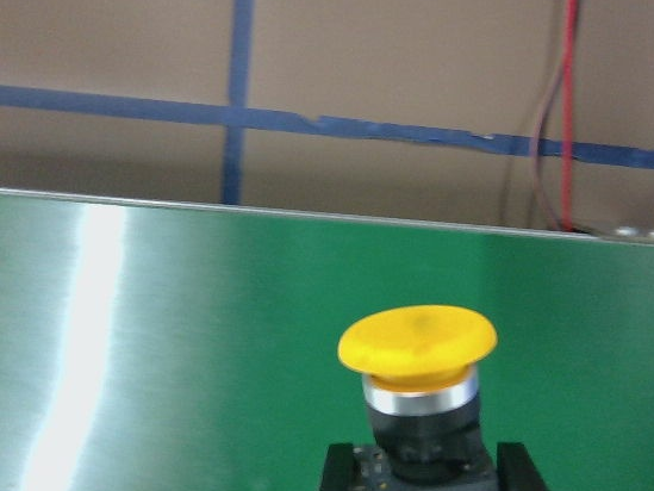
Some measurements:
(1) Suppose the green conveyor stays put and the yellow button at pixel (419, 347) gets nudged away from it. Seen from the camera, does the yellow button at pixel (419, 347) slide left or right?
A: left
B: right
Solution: B
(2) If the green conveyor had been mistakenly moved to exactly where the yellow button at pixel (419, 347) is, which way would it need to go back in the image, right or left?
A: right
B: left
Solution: B
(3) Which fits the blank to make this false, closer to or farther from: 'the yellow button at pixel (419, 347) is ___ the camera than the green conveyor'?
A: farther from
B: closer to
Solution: A
